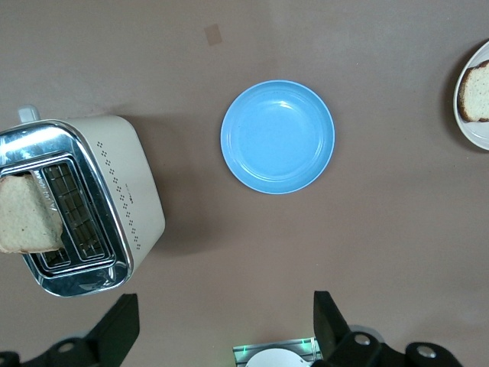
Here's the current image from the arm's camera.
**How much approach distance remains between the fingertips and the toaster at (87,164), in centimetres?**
Approximately 21.9 cm.

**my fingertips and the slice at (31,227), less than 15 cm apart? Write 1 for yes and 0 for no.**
0

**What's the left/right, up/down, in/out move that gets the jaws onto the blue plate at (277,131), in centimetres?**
Roughly 6.5 cm to the right, 12.7 cm up and 37.8 cm forward.

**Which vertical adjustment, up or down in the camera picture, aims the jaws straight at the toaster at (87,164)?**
Go up to aim at the toaster at (87,164).

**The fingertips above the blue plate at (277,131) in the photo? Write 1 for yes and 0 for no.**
0.

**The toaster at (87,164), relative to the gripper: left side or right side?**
Going by the photo, left.

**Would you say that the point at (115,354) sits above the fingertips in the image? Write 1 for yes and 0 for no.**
0.

